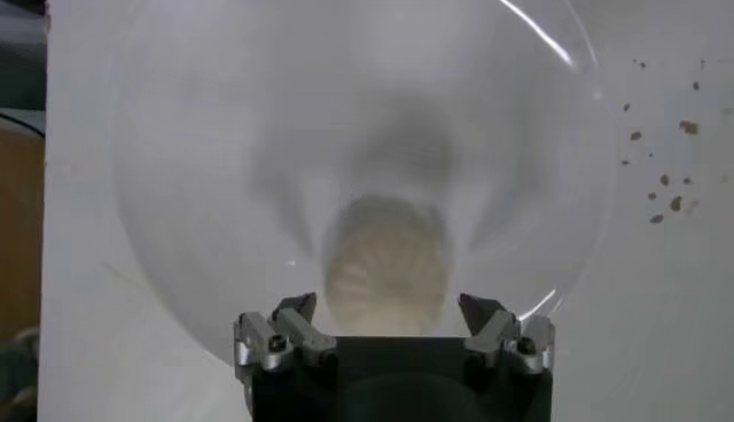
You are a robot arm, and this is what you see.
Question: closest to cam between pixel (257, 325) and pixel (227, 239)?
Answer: pixel (257, 325)

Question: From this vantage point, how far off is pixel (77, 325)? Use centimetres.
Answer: 25.3 centimeters

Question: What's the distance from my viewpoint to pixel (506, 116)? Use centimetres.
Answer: 25.8 centimeters

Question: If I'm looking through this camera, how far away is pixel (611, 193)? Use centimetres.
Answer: 26.8 centimeters

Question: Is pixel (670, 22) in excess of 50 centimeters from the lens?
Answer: nope

